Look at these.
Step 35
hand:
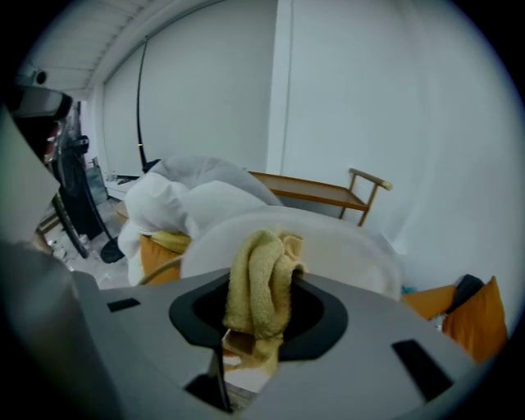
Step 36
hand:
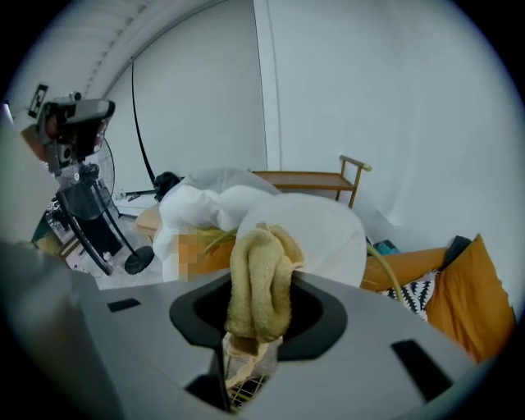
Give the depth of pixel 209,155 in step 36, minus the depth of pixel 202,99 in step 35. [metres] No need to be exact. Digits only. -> 0.35
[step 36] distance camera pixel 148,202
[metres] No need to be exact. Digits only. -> 1.52
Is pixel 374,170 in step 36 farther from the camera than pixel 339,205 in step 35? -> yes
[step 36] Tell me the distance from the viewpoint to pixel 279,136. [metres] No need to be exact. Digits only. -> 0.81
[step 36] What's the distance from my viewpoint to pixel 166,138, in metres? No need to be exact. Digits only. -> 1.13
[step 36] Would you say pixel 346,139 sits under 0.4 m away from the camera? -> no
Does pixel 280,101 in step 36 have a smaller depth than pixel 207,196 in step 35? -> no
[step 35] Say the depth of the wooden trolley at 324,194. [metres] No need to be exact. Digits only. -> 0.56
